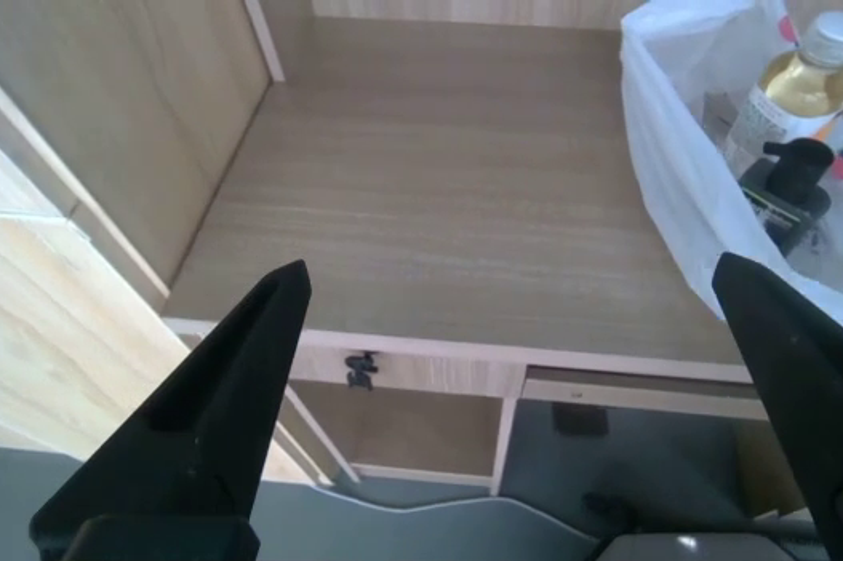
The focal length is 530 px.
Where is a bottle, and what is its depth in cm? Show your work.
Location: (800, 96)
Opposite edges: (763, 74), (834, 120)
Size in the image = sqrt((834 - 763)^2 + (120 - 74)^2) = 85 px
Real size: about 6.3 cm
Depth = focal length * real size / size in the image = 530 * 6.3 / 85 = 39.3 cm
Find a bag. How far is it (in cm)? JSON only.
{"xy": [701, 47], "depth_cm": 51.2}
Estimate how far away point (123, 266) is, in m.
0.411
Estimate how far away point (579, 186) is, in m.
0.520
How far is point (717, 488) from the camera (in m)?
1.026
